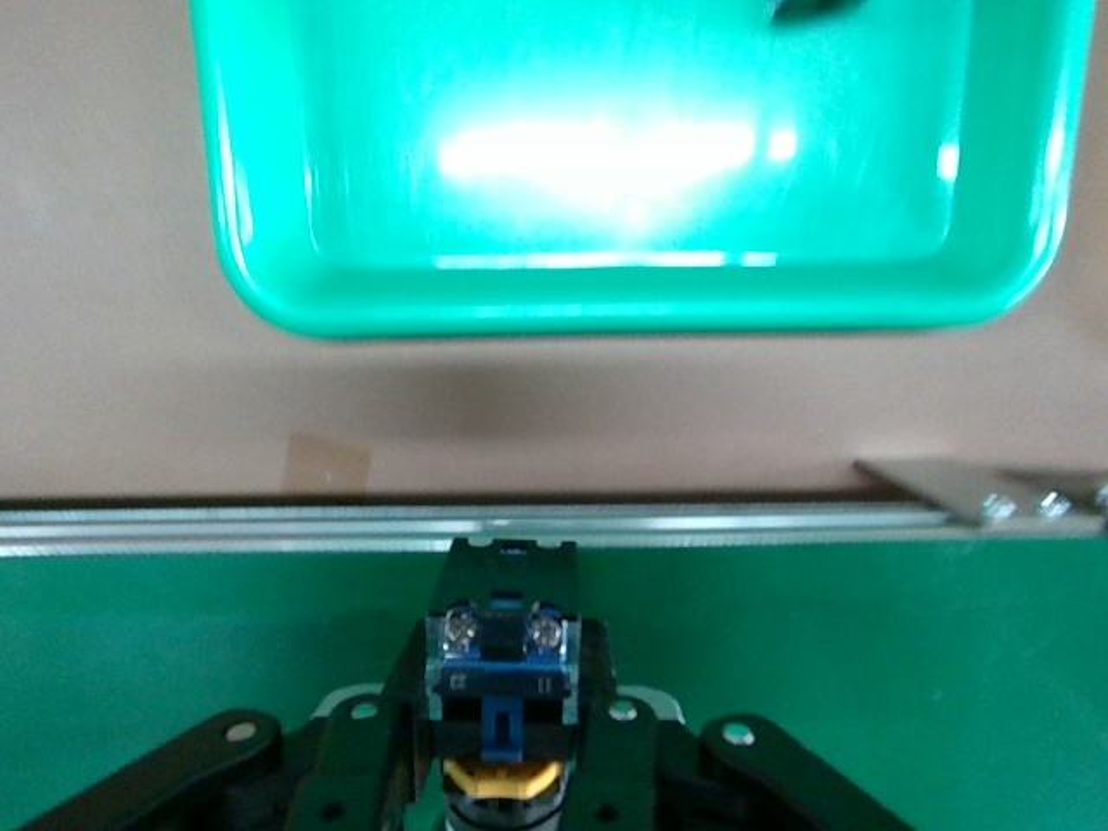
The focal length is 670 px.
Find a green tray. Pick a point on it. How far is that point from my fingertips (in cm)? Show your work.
Where the fingertips would meet: at (514, 662), depth ≈ 16.4 cm
Green tray: at (433, 165), depth ≈ 21.5 cm
Forward = object depth − fingertip depth = 21.5 − 16.4 = 5.1 cm
Right of the fingertips ≈ -2.9 cm
Down from the fingertips ≈ -14.1 cm
Distance = √(forward² + right² + down²) = √(5.1² + (-2.9)² + (-14.1)²) = 15.3 cm
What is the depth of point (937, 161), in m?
0.21
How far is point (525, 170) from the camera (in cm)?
21.6
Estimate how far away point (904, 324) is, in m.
0.20
